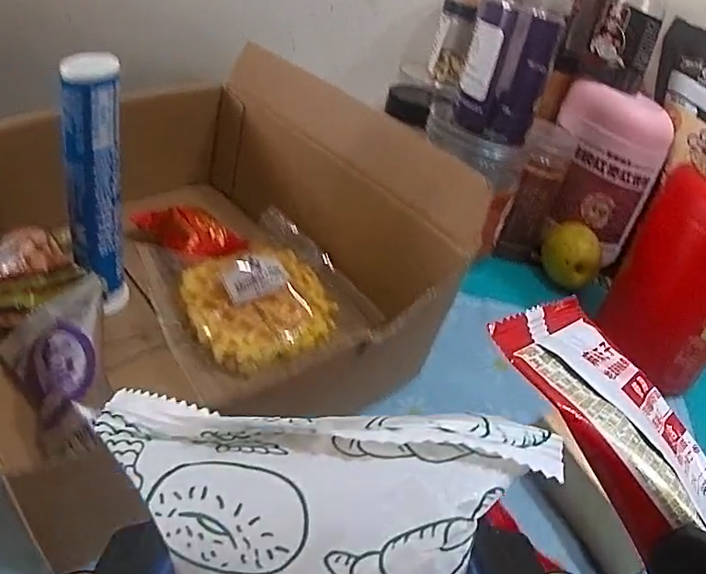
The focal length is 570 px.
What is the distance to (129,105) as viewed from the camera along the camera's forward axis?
342 millimetres

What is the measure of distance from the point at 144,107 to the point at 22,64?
0.389 m

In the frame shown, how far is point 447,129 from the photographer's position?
38.5 centimetres

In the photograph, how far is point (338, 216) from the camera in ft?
1.130

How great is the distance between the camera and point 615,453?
4.50 inches

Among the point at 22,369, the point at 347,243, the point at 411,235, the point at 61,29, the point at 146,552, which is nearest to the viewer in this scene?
the point at 146,552

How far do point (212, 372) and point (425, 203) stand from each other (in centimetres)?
14.3

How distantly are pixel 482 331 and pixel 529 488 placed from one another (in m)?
0.125

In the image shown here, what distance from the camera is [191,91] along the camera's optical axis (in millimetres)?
372

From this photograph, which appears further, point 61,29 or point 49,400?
point 61,29

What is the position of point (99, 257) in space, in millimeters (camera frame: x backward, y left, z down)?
(-277, 133, -17)

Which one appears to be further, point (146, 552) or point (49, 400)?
point (49, 400)

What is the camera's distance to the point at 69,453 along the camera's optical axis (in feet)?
0.484

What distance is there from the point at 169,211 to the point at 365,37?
31.3cm

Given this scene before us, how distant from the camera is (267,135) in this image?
1.218ft

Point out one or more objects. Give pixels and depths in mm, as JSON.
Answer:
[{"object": "open cardboard box", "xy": [360, 186], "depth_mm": 326}, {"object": "white snack bag", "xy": [321, 566], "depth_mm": 81}, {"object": "red canister", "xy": [690, 269], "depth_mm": 325}, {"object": "blue tube", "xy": [95, 186], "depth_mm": 251}]

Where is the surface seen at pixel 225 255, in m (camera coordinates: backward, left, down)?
(-0.342, 0.078, -0.020)

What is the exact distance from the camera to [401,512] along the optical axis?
8.4cm
